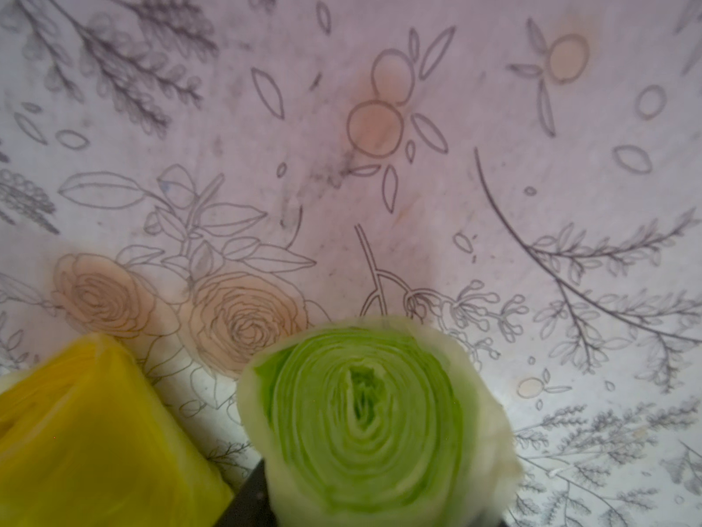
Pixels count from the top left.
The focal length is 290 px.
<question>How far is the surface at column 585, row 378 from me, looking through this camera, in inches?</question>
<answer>3.7in</answer>
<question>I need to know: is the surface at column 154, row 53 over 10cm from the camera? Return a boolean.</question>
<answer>False</answer>
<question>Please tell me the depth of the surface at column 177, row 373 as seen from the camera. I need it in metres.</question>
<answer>0.098m</answer>
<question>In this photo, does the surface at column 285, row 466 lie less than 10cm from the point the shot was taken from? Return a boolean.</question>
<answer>True</answer>
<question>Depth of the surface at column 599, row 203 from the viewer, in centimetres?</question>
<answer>7.2cm</answer>
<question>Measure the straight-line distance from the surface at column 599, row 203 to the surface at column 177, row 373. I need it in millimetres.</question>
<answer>131mm</answer>
